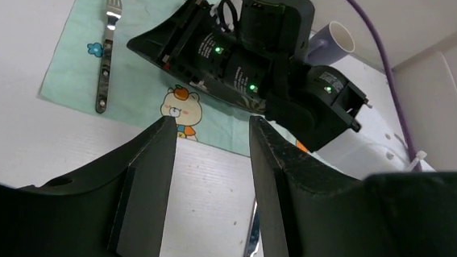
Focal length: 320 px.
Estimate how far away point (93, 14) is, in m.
0.480
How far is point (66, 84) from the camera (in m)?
0.412
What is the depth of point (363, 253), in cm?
3.9
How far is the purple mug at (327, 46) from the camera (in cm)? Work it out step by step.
True size ≈ 7.6 cm
Endpoints: (317, 32), (337, 61)
Size in pixels = √((337 − 317)² + (61 − 32)²) = 35 px
Distance = focal length × true size / size in pixels = 320 × 7.6 / 35 = 69.5 cm
